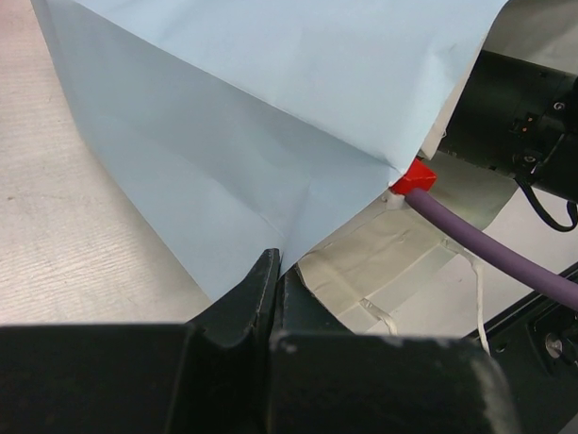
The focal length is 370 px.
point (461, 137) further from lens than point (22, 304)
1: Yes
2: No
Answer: 2
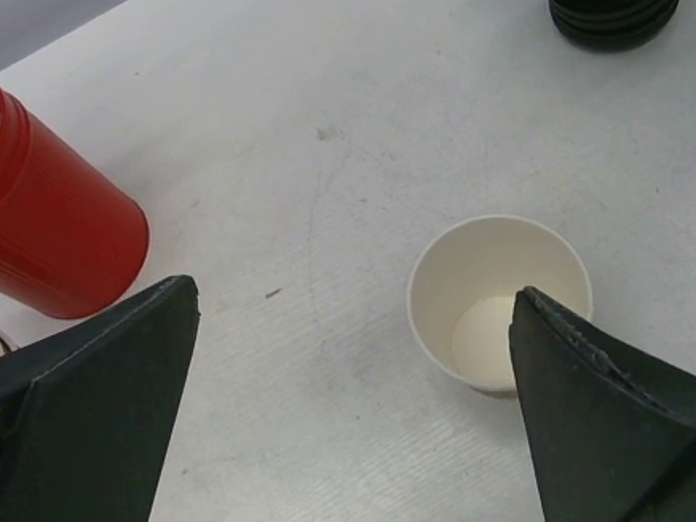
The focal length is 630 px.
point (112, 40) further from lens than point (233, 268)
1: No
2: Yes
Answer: 2
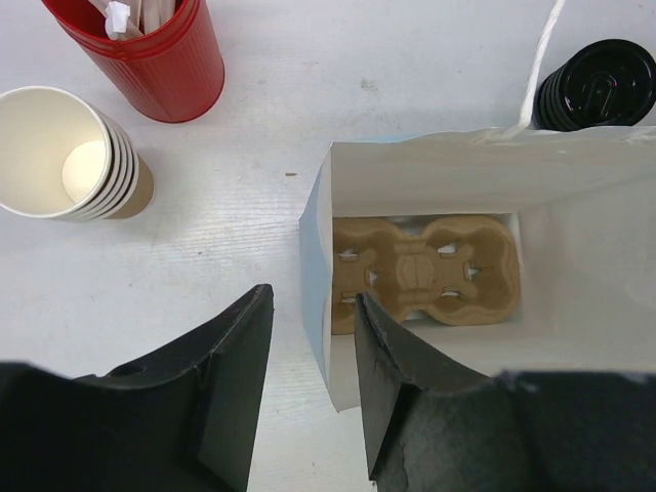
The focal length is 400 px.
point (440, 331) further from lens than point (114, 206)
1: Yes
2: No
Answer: 1
